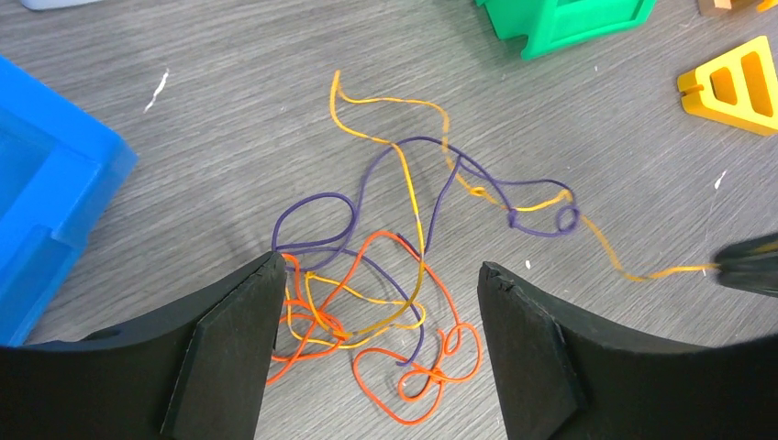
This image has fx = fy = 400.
Question: Is the pixel column number of the yellow triangle near (727, 89) higher than that of the image's centre column?
A. yes
B. no
Answer: A. yes

Question: Would the part of the blue bin near (69, 160) survive a crop that discards the right half of the image?
A. yes
B. no
Answer: A. yes

Question: If the wrist camera were remounted upside down, on which side of the yellow triangle near (727, 89) would the gripper show up in its photos, right or left?
A. right
B. left
Answer: A. right

